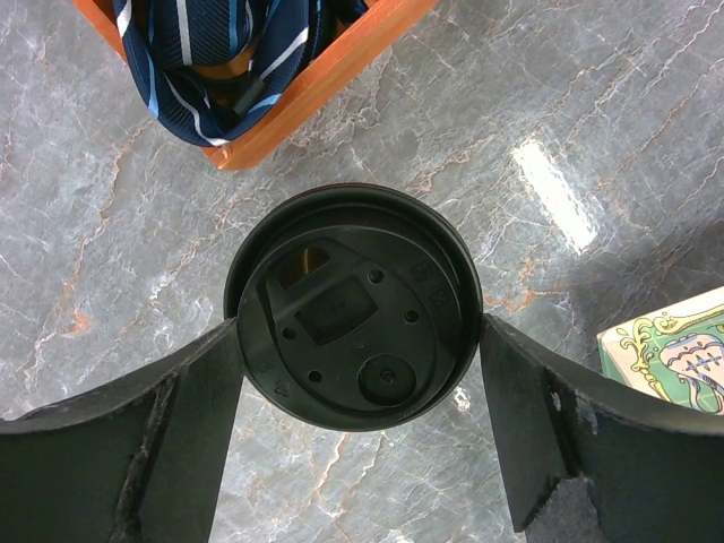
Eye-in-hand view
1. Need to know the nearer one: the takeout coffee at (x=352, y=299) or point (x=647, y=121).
The takeout coffee at (x=352, y=299).
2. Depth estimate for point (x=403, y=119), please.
221 mm.
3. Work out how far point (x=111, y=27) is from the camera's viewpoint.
172 mm.
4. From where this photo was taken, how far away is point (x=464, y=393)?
259 mm.
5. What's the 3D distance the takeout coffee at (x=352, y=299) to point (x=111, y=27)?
145 mm.
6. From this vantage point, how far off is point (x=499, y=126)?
220 mm.
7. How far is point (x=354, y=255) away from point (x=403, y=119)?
115 mm.
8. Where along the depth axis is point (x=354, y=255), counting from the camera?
134 mm.
